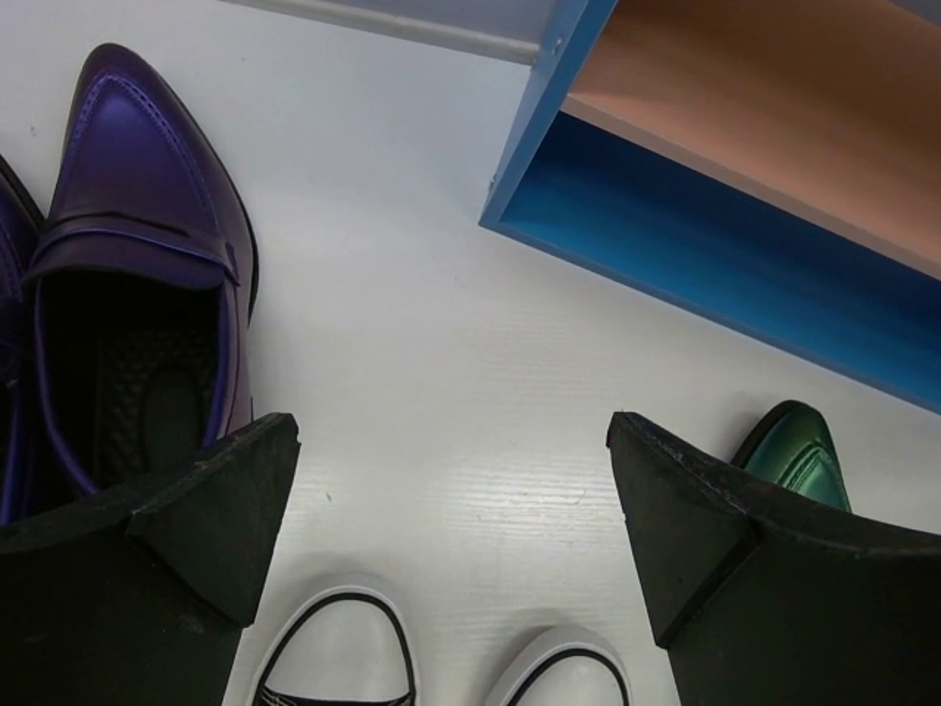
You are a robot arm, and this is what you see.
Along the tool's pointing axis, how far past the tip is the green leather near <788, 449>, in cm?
10.8
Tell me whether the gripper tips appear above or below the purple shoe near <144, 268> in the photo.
below
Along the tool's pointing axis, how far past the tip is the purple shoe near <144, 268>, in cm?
12.0
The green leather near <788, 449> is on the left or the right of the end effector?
right
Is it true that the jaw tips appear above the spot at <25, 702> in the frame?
yes
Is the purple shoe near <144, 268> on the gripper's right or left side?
left
